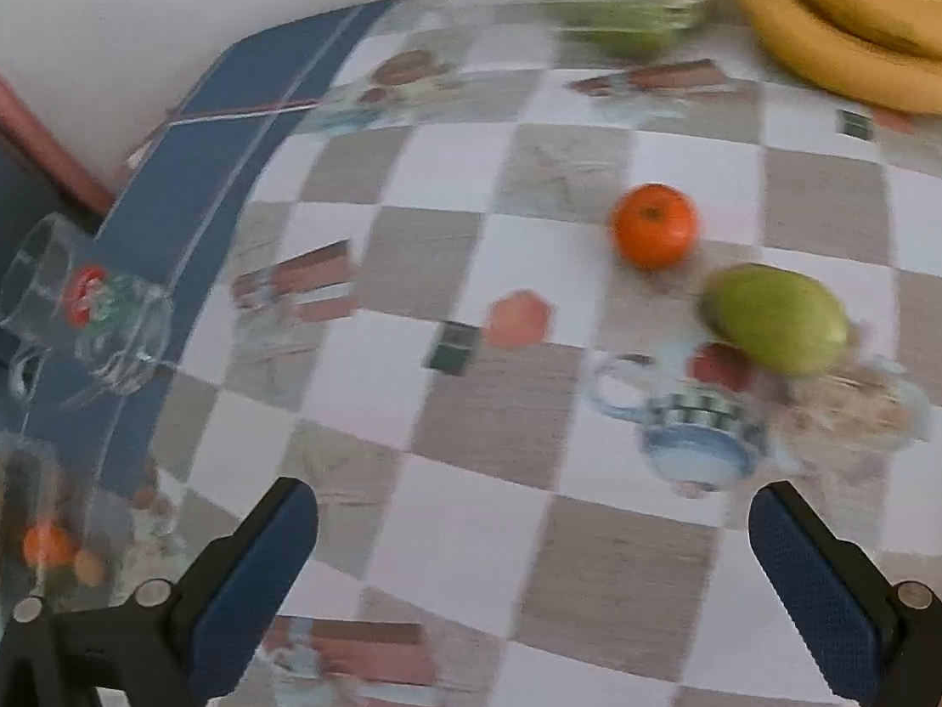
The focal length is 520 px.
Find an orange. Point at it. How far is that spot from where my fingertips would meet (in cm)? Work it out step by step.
Where the fingertips would meet: at (526, 465), depth ≈ 13.1 cm
Orange: at (654, 223), depth ≈ 20.7 cm
Ahead = object depth − fingertip depth = 20.7 − 13.1 = 7.6 cm
Right of the fingertips ≈ 5.2 cm
Down from the fingertips ≈ -7.8 cm
Straight-line distance = √(ahead² + right² + down²) = √(7.6² + 5.2² + (-7.8)²) = 12.1 cm
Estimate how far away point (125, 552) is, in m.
0.235
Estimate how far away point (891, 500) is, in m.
0.162
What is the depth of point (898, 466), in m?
0.166
